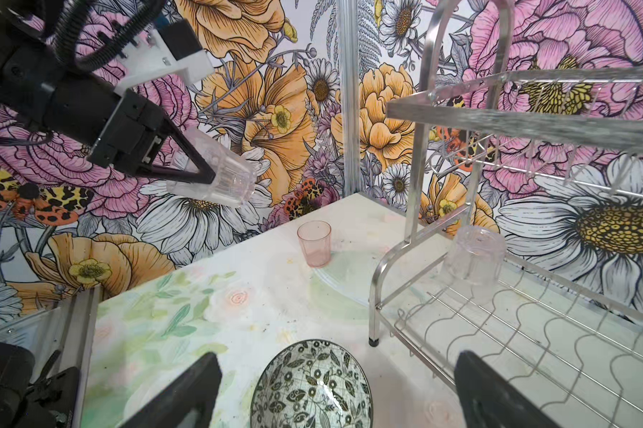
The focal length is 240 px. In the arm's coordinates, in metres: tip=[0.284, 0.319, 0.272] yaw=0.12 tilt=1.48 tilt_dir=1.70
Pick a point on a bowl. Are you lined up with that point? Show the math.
Bowl: at (312, 393)
Where the gripper would land if it went straight down: below the picture
Offset right in the picture ≈ -0.043 m
Offset up in the picture ≈ 0.088 m
Picture right, in the arm's axes = (cos(yaw), sin(yaw)) = (cos(0.12), sin(0.12)) = (0.993, 0.120)
Picture up, in the arm's axes = (-sin(yaw), cos(yaw)) = (-0.120, 0.993)
Move = offset right * picture right + offset up * picture up = -0.043 * (0.993, 0.120) + 0.088 * (-0.120, 0.993) = (-0.053, 0.082) m
Goal = tip + move = (0.284, 0.319) + (-0.053, 0.082) = (0.231, 0.401) m
Length of the move = sqrt((-0.053)^2 + 0.082^2) = 0.098 m
Lined up (within 0.02 m)? 0.098 >= 0.02, so no
